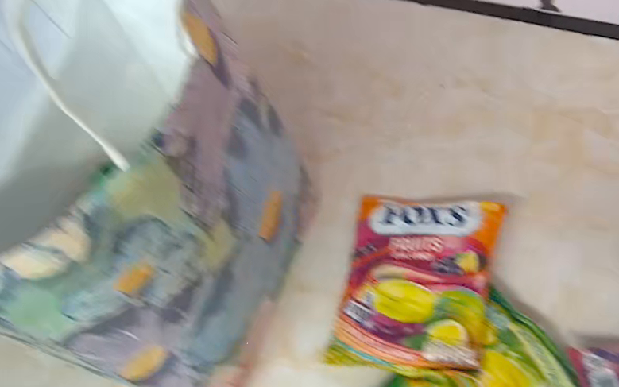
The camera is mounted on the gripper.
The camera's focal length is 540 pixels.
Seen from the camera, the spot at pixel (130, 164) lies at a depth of 0.24 m.
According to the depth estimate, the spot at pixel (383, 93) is 0.56 m from the camera.
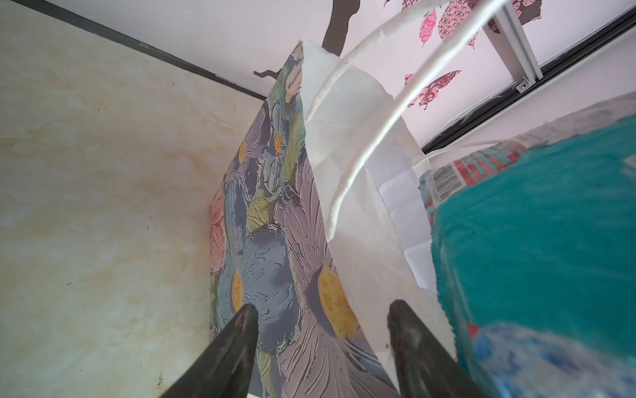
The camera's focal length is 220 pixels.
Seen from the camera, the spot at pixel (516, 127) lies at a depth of 0.73 m.
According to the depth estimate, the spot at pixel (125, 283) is 0.25 m from the camera.
